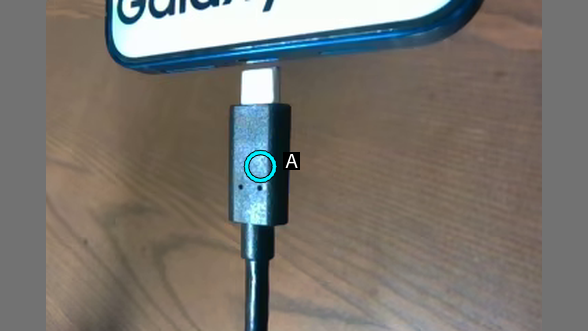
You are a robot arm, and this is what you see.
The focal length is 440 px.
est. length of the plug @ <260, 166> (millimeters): 31
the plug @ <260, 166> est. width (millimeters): 12
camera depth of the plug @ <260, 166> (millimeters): 88
